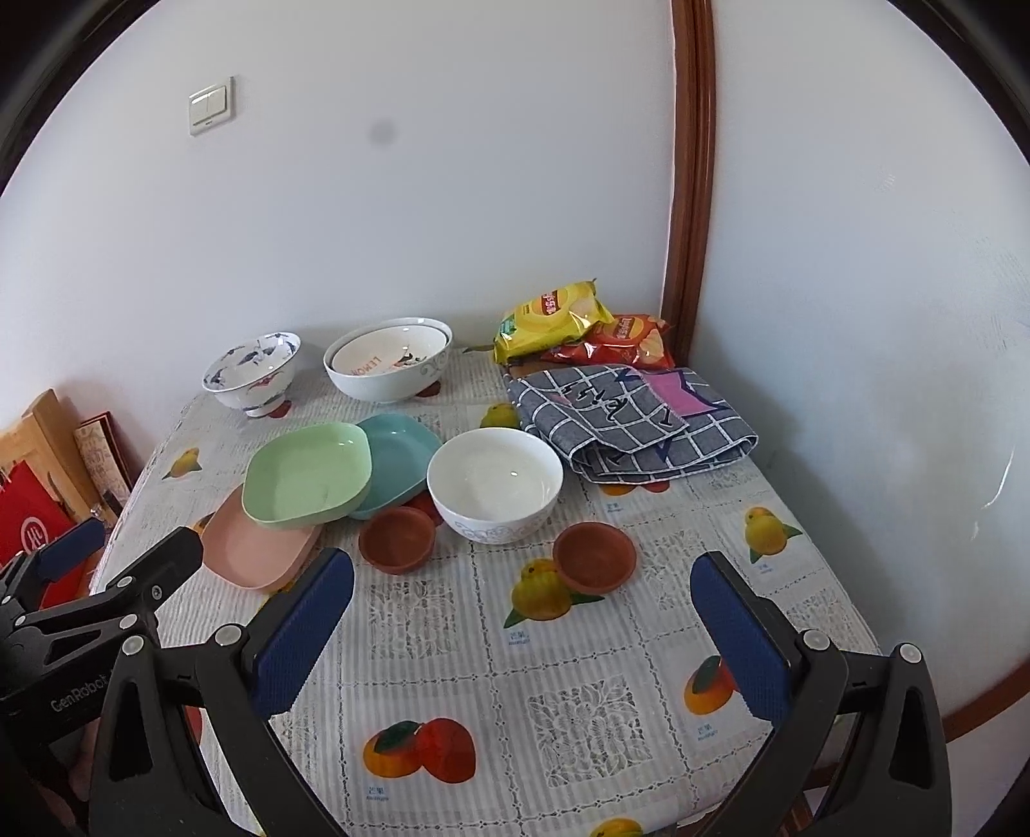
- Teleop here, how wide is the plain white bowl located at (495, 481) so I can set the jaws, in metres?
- ~0.120 metres
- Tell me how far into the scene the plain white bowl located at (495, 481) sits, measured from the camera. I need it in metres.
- ~0.402 metres
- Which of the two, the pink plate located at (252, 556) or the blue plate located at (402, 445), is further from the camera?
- The blue plate
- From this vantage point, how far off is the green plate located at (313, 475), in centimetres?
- ~38.6 centimetres
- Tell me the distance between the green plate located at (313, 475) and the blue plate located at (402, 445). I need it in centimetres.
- ~11.8 centimetres
